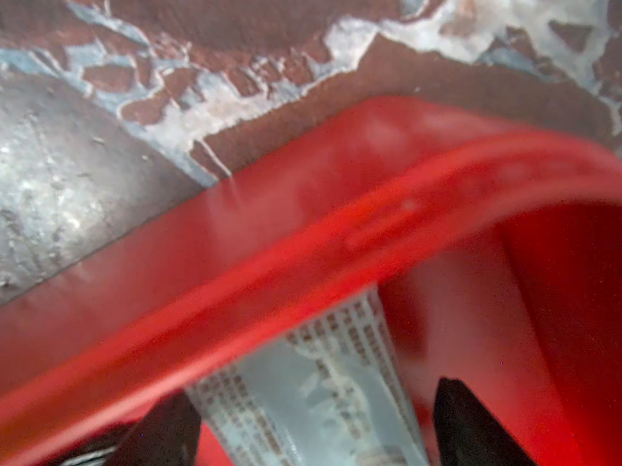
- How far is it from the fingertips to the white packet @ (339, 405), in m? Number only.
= 0.010
